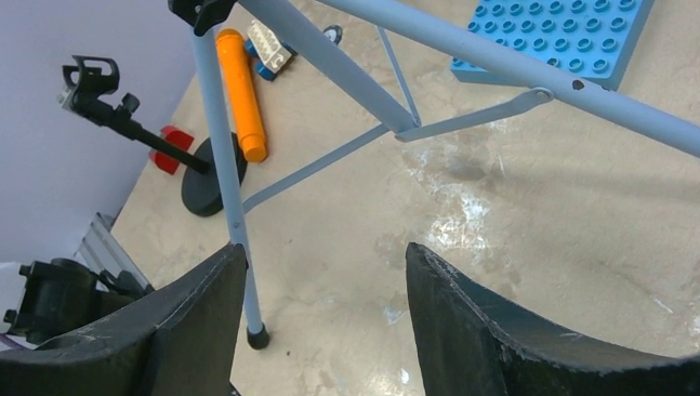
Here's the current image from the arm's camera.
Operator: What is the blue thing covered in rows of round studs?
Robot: A toy building-brick baseplate
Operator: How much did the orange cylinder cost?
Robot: The photo doesn't show a price, so I can't tell.
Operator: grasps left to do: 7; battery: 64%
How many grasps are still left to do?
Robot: 7 grasps
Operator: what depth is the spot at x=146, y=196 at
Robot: 0.707 metres
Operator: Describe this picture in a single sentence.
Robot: Two dark gripper fingers reach over a worn, pale floor beneath a metal frame, with a few colourful plastic items and some black equipment lying around.
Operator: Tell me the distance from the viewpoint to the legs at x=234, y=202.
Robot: 0.320 metres
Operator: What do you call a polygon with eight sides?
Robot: A polygon with eight sides is called an octagon.
